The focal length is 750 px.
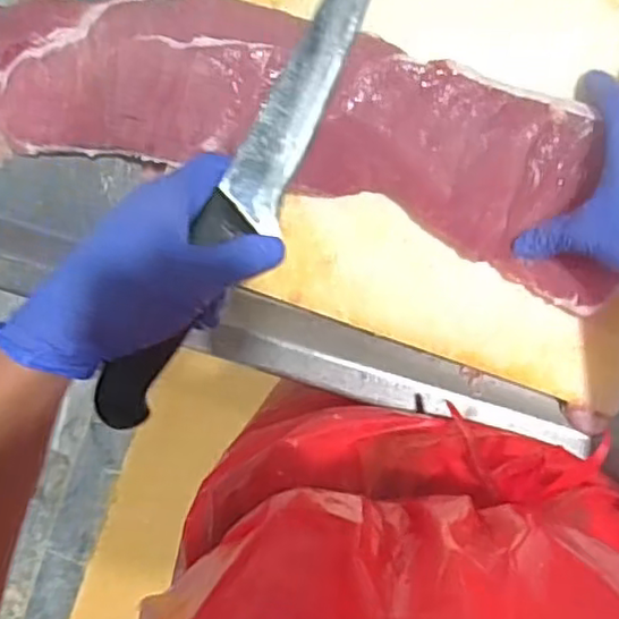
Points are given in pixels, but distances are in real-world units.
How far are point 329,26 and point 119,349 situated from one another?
22.0 cm

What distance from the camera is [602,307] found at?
0.53m

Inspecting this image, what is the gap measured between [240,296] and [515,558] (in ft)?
1.09

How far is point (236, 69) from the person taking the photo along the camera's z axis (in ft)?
1.66

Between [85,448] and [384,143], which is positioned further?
[85,448]

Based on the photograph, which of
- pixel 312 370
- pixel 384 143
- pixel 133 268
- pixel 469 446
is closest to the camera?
pixel 133 268

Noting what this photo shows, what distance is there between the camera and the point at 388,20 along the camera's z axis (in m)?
0.54

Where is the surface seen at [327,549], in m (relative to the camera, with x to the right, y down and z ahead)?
(0.006, 0.085, 0.265)

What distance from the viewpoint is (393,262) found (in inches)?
21.87

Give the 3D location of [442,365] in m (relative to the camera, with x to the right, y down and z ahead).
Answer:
(0.103, 0.043, 0.574)

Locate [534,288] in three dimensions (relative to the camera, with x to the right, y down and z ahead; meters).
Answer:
(0.162, -0.015, 0.533)

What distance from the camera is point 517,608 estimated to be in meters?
0.26

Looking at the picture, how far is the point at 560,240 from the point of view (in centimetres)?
48.9

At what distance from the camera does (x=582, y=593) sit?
0.945ft

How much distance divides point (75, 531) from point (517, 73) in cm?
141.1

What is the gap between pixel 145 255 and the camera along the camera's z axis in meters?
0.37

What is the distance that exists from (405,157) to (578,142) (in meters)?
0.12

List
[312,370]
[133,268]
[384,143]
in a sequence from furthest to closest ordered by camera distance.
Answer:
[312,370], [384,143], [133,268]

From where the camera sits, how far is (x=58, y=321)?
1.181 feet

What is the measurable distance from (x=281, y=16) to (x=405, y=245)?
18.2 centimetres

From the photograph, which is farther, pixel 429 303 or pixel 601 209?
pixel 429 303

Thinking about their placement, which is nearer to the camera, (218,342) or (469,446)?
(469,446)

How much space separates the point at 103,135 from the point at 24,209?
0.10m
